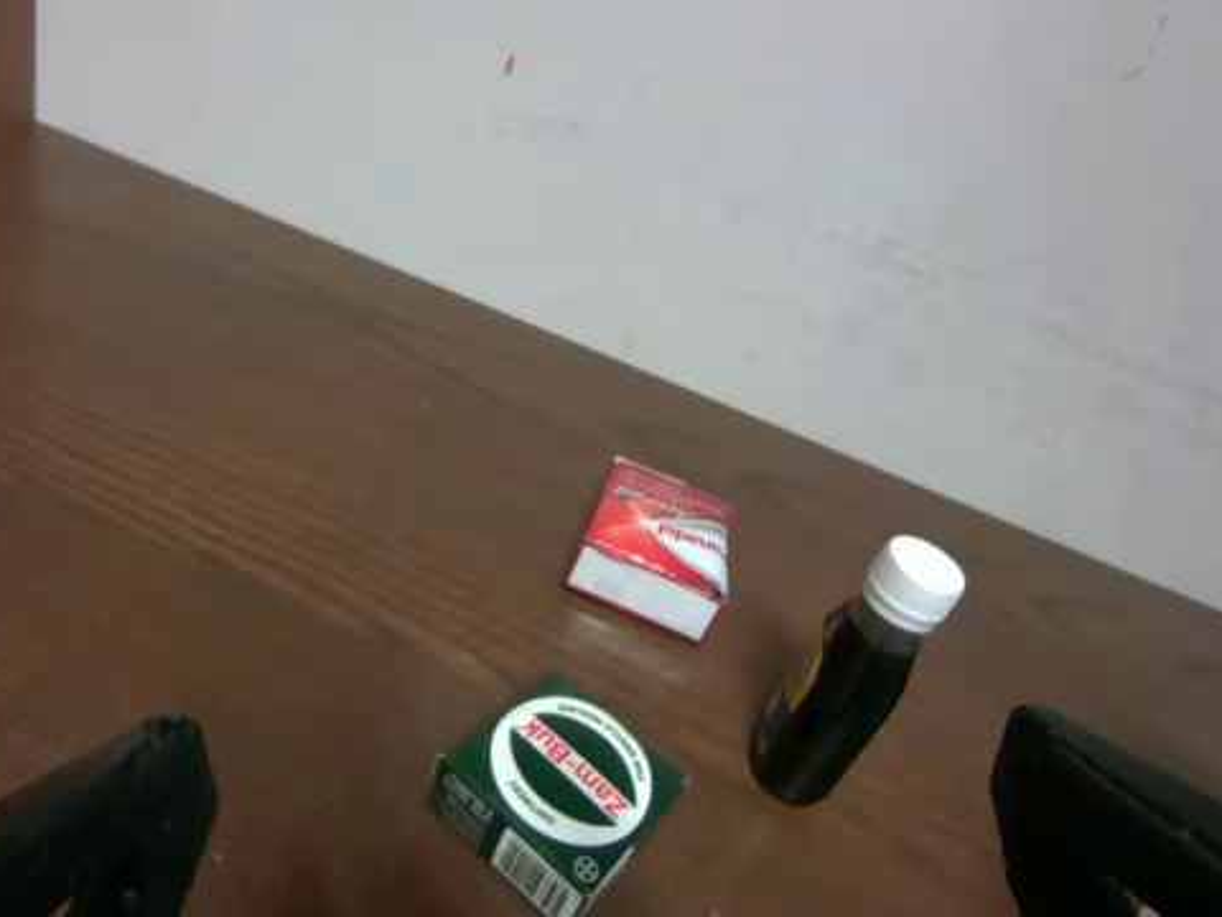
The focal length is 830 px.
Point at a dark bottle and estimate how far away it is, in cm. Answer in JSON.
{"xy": [823, 714], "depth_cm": 30.1}
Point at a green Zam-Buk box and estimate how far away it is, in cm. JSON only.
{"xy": [553, 788], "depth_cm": 25.8}
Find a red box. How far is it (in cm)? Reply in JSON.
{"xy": [655, 551], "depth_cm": 37.2}
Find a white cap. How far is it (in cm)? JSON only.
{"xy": [915, 574], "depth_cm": 27.7}
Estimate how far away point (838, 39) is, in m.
0.482
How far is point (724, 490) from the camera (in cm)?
50.8
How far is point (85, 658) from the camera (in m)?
0.273
